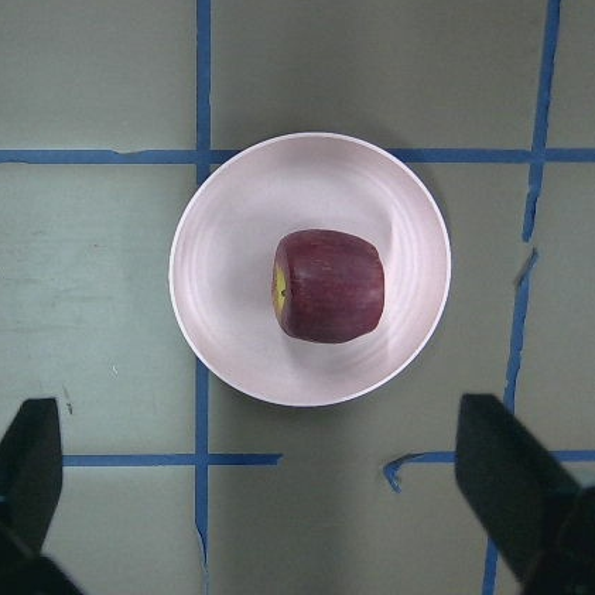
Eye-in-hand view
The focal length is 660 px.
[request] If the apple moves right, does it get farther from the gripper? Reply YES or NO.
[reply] YES.
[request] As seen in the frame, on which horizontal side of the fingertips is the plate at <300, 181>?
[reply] Right.
